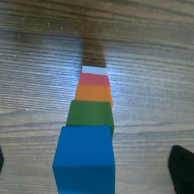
The separation between the fingertips and the blue cube at pixel x=85, y=157 measures 0.8 inches.
